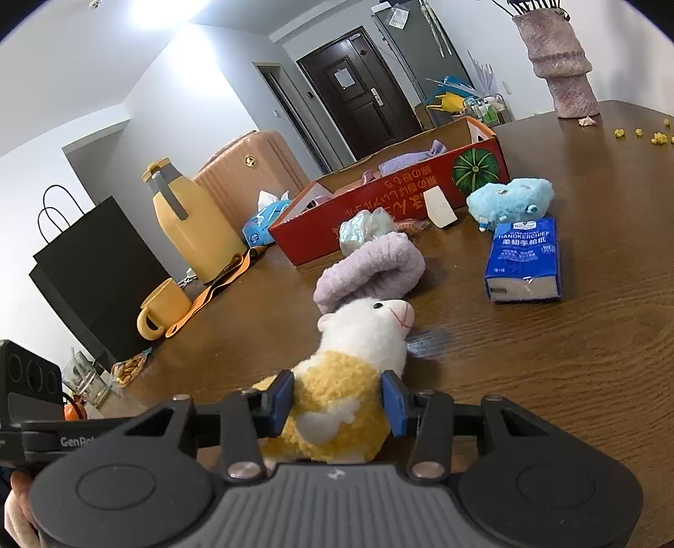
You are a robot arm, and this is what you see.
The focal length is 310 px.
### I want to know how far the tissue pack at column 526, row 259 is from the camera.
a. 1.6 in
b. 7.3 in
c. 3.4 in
b

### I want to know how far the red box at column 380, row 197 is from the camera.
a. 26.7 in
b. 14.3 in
b

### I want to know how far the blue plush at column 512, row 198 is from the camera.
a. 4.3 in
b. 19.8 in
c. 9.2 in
c

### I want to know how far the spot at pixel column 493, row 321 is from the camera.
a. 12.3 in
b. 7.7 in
b

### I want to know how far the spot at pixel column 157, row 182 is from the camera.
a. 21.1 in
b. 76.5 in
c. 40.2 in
a

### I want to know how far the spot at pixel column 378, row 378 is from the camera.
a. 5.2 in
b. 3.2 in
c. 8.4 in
a

